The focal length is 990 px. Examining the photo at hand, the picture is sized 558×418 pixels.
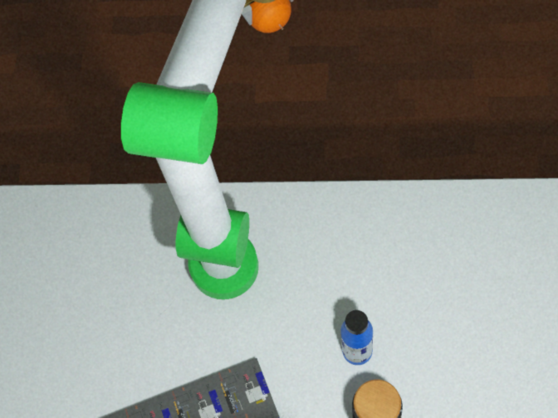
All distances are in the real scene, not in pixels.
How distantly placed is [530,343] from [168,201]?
57.7 centimetres

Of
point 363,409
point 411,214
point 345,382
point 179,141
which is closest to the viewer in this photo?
point 179,141

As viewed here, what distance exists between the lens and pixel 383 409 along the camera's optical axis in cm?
124.3

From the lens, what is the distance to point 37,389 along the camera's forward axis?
142.5 cm

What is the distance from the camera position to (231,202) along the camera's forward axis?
1.52 meters

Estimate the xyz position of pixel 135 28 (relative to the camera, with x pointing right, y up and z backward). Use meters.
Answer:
(-0.372, 0.469, -2.566)

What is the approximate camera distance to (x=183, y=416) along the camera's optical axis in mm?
1371

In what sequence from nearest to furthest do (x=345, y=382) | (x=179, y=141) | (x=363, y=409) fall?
1. (x=179, y=141)
2. (x=363, y=409)
3. (x=345, y=382)

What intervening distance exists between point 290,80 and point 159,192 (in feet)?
3.25

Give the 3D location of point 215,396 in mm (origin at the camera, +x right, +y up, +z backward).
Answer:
(-89, -262, -1379)

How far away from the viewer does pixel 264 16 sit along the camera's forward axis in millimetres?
1480

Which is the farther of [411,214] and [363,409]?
[411,214]

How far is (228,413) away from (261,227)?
11.47 inches

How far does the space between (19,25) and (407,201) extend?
1.48 m

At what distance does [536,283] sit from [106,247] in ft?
2.10

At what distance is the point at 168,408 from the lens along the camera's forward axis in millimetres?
1378

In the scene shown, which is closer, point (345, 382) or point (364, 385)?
point (364, 385)

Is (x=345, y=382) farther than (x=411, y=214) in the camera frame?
No

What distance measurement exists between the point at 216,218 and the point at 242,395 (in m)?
0.28

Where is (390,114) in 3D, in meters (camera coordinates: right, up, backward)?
(0.270, 0.230, -2.401)

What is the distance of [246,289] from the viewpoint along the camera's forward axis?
1453mm

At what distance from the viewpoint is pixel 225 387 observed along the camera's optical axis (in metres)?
1.38

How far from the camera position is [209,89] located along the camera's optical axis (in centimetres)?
109.5
